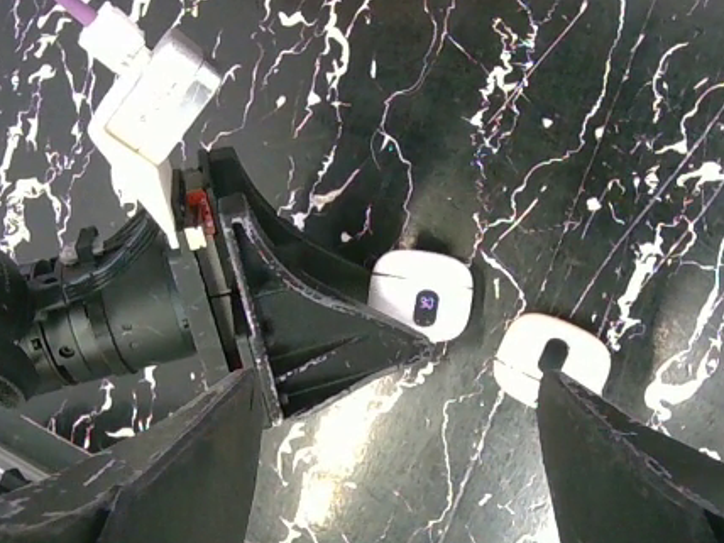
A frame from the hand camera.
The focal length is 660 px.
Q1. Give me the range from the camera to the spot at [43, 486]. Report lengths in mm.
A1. approx. 88 millimetres

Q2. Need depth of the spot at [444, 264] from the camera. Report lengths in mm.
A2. approx. 331 millimetres

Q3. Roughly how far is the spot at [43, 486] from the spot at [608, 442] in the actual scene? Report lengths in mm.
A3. approx. 79 millimetres

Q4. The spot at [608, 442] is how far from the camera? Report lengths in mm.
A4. approx. 96 millimetres

